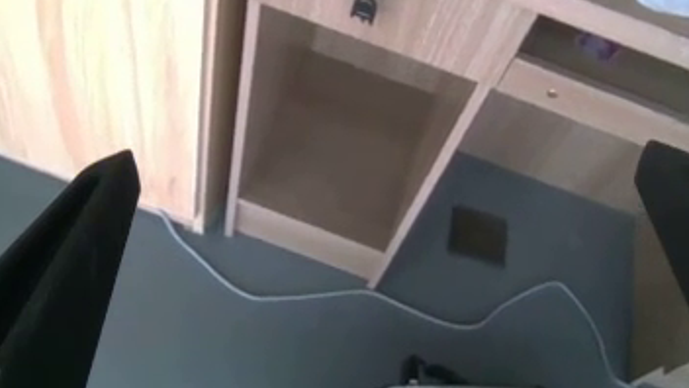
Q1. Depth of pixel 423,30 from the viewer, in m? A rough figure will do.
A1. About 0.64m.

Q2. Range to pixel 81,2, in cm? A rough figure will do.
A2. About 73cm.

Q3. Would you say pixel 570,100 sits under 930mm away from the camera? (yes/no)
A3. Yes.

